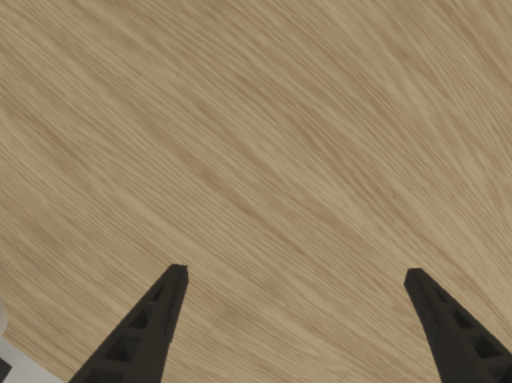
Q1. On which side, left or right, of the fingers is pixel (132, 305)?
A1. left

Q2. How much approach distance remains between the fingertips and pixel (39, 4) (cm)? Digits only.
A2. 6.6

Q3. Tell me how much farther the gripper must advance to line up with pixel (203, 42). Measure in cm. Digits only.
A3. 6.4

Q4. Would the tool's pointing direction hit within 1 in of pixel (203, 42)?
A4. No.

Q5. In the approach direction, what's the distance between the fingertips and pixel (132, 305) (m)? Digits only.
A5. 0.059

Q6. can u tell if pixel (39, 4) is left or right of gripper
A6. left

